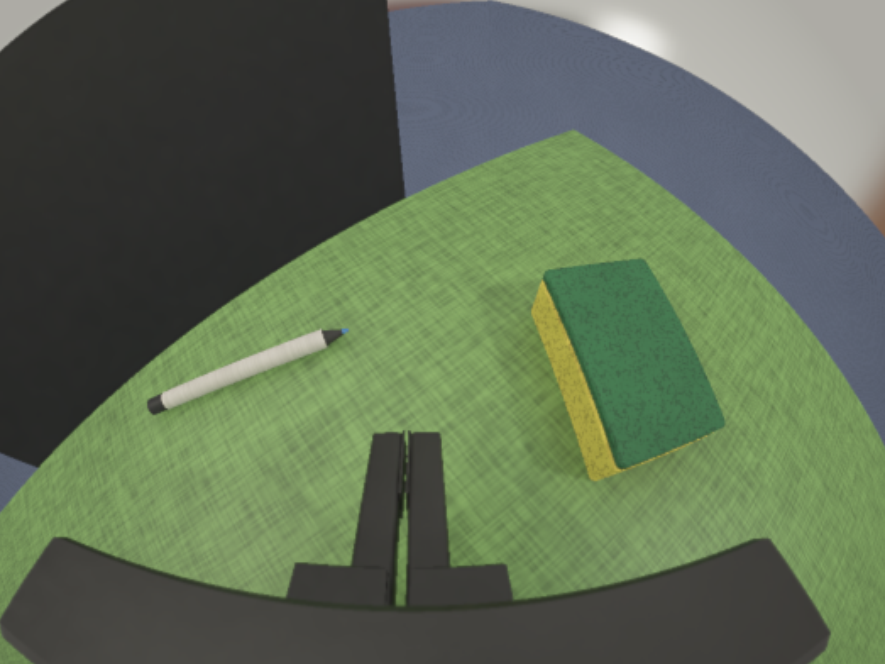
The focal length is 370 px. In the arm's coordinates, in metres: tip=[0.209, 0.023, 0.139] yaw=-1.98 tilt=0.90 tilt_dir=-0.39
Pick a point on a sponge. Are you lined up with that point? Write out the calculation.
Sponge: at (623, 365)
Going straight down, the gripper lands at: (417, 470)
Gap right in the picture ≈ 0.089 m
Gap up in the picture ≈ 0.032 m
Picture right, in the arm's axes = (cos(yaw), sin(yaw)) = (cos(-1.98), sin(-1.98)) = (-0.398, -0.917)
Picture up, in the arm's axes = (-sin(yaw), cos(yaw)) = (0.917, -0.398)
Move = gap right × picture right + gap up × picture up = 0.089 × (-0.398, -0.917) + 0.032 × (0.917, -0.398) = (-0.006, -0.094) m
Target = tip + move = (0.209, 0.023) + (-0.006, -0.094) = (0.203, -0.071) m
Length of the move = √((-0.006)² + (-0.094)²) = 0.094 m
Lined up (within 0.02 m)? 0.094 ≥ 0.02, so no
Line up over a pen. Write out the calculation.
Pen: at (244, 370)
Going straight down, the gripper lands at: (417, 470)
Gap right in the picture ≈ -0.089 m
Gap up in the picture ≈ 0.049 m
Picture right, in the arm's axes = (cos(yaw), sin(yaw)) = (cos(-1.98), sin(-1.98)) = (-0.398, -0.917)
Picture up, in the arm's axes = (-sin(yaw), cos(yaw)) = (0.917, -0.398)
Move = gap right × picture right + gap up × picture up = -0.089 × (-0.398, -0.917) + 0.049 × (0.917, -0.398) = (0.080, 0.062) m
Target = tip + move = (0.209, 0.023) + (0.080, 0.062) = (0.289, 0.085) m
Length of the move = √(0.080² + 0.062²) = 0.101 m
Already lined up (within 0.02 m)? 0.101 ≥ 0.02, so no
